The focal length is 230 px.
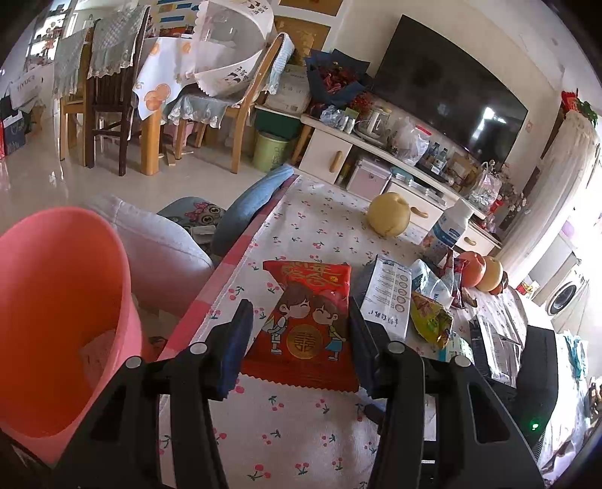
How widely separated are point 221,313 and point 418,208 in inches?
57.85

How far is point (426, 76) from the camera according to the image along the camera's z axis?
3.390 feet

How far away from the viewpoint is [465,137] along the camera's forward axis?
1197mm

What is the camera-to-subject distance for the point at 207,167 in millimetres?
1293

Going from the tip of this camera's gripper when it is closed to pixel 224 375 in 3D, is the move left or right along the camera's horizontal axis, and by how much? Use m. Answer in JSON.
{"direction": "left", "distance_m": 0.024}

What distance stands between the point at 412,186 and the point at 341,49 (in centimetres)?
103.9

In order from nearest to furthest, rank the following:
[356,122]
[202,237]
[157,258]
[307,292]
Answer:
1. [307,292]
2. [157,258]
3. [202,237]
4. [356,122]

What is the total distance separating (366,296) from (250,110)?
4.227 feet

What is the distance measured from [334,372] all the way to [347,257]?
0.24 metres

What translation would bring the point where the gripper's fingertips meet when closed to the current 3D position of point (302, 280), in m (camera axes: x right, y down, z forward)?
(0.003, -0.018, -0.018)

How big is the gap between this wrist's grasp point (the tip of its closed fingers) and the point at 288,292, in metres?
0.03

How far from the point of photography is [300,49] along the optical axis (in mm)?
1116

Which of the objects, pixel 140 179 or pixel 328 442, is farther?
pixel 140 179

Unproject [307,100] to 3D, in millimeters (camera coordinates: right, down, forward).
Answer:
(64, -899, 1228)

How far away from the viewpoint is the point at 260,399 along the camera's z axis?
0.15 metres

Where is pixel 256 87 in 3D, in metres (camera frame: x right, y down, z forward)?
(-0.221, -0.841, 1.004)

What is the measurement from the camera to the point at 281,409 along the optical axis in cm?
14.5

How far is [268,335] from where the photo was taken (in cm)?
9.5

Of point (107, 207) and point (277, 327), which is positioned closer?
point (277, 327)

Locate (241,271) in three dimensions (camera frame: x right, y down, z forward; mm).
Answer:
(-58, 26, 236)

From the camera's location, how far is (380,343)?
0.08 meters

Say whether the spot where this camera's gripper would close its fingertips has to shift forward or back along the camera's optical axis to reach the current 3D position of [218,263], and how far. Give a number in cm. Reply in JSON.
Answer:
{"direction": "forward", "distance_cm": 11.6}

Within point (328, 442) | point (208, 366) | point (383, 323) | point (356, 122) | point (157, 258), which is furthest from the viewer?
point (356, 122)

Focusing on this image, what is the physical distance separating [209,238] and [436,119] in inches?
62.68

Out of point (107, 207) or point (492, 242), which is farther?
point (492, 242)

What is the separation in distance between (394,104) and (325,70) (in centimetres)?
50.9

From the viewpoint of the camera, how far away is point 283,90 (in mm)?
1215
